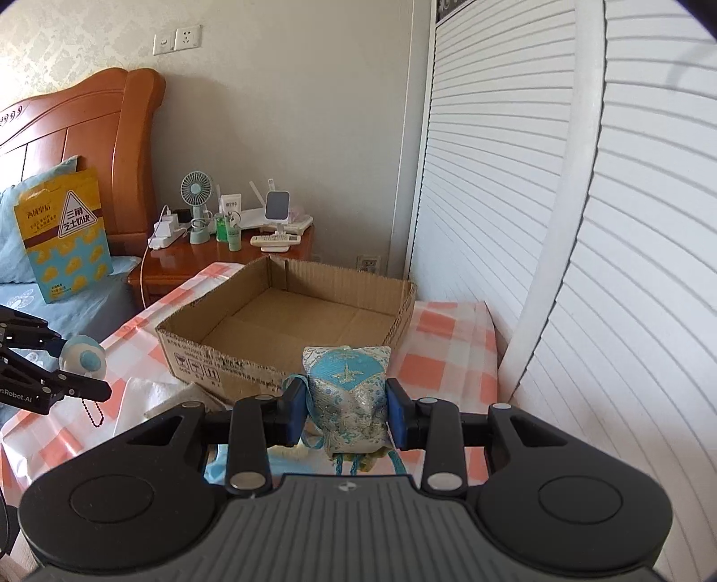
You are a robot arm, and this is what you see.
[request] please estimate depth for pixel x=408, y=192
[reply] 40.6 in
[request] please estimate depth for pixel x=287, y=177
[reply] 39.4 in
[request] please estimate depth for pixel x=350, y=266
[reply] 46.8 in
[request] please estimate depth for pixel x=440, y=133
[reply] 30.2 in
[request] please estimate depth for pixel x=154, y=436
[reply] 3.0 in
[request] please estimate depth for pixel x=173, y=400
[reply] 12.3 in
